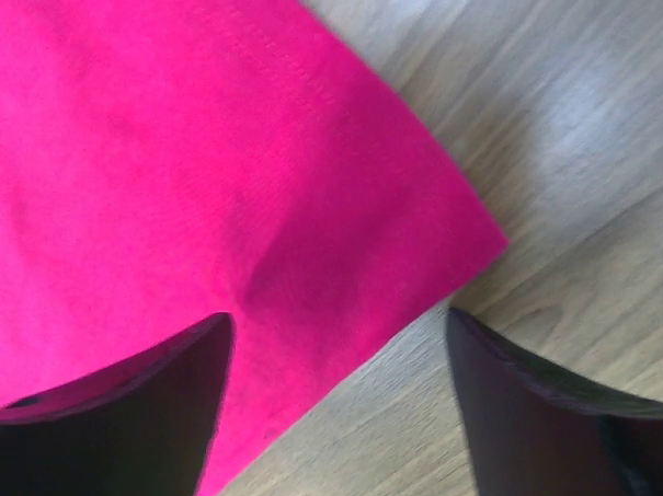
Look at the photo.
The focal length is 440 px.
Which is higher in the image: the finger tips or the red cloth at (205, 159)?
In the image, the red cloth at (205, 159) appears higher than the finger tips.
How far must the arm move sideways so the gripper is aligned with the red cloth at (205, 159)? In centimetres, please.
4.3 centimetres left, more or less.
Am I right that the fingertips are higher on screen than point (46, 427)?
Yes.
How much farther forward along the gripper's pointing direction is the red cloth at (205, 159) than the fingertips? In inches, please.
Looks like 1.5 inches.
